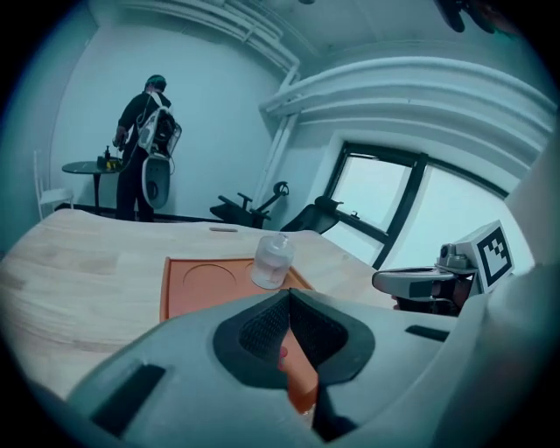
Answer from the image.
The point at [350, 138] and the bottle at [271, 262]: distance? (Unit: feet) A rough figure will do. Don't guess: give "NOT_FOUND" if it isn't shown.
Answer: Around 6 feet, point to point.
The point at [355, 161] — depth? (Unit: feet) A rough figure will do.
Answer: Estimated at 4 feet.
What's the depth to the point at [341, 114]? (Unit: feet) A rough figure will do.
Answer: Roughly 4 feet from the viewpoint.
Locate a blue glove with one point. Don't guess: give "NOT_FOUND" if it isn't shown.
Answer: NOT_FOUND
